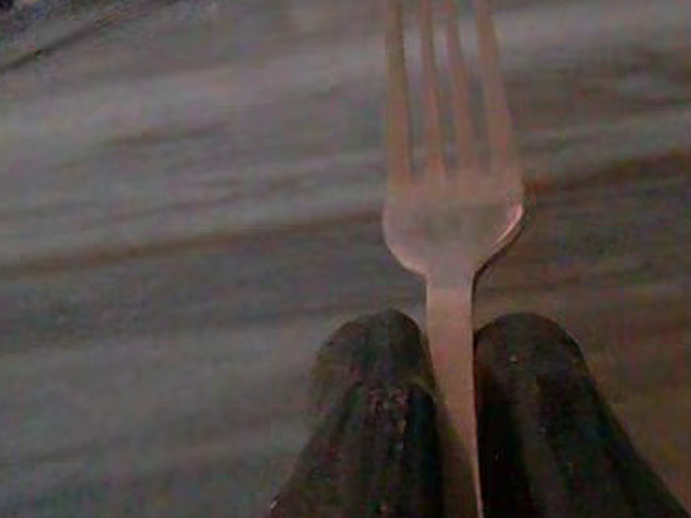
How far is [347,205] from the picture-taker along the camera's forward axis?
0.646ft

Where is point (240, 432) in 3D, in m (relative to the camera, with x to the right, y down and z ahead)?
(-0.020, 0.033, 0.143)

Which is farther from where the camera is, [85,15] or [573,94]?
[85,15]

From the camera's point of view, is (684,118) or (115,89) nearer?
(684,118)

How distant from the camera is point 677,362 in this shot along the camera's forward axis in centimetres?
13.4

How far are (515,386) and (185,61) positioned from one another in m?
0.26

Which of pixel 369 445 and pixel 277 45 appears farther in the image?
pixel 277 45

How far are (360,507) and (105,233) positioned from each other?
167 mm

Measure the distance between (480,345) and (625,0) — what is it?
227mm

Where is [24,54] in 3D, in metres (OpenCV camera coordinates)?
(-0.151, -0.096, 0.366)

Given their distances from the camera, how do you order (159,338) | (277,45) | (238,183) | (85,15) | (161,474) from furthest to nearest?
(85,15) > (277,45) > (238,183) > (159,338) > (161,474)

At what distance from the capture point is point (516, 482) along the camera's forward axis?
0.226 feet

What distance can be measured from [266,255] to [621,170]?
9.2cm

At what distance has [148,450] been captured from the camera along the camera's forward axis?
144mm

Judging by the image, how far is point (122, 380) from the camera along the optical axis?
0.16 metres

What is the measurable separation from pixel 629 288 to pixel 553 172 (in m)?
0.05

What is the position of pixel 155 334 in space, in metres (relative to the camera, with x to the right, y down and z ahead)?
(-0.043, 0.017, 0.172)

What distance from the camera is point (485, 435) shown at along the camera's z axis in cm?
8.0

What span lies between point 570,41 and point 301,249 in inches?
5.24

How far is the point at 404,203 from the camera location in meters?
0.12

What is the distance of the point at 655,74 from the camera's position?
22.4 cm

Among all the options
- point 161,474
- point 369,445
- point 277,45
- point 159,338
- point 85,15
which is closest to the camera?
point 369,445

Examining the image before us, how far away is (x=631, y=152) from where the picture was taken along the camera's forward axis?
7.57 inches
